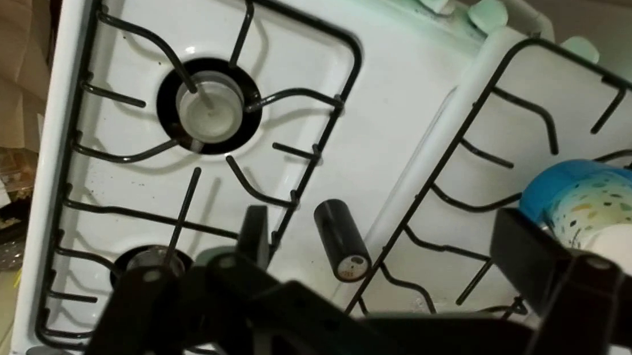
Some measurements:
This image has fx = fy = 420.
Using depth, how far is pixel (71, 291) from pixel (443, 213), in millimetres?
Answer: 449 mm
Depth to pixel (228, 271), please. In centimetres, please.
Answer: 11.0 cm
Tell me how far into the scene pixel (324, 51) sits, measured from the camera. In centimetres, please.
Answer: 40.5 cm
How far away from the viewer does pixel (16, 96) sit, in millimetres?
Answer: 475 mm
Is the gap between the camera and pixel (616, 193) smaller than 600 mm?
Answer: yes
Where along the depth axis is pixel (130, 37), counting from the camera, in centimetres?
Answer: 36.5 cm
